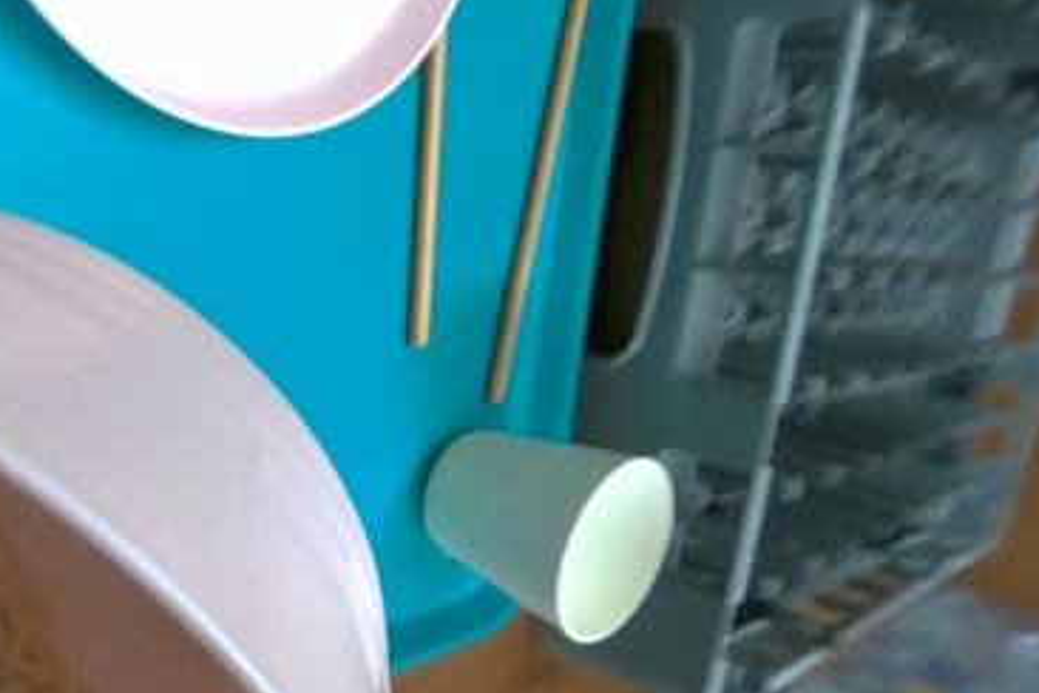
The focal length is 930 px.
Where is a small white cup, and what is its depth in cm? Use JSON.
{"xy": [549, 512], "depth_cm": 34.8}
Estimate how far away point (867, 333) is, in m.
0.639
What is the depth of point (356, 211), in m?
0.338
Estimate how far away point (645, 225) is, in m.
0.431
